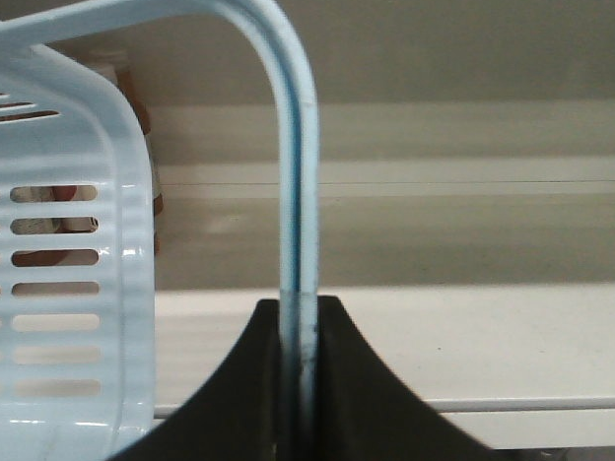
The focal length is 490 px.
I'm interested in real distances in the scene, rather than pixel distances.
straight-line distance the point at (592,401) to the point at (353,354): 35.1 centimeters.
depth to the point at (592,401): 36.4 centimeters.
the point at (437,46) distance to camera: 56.7 centimeters.
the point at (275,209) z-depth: 57.4 centimeters.
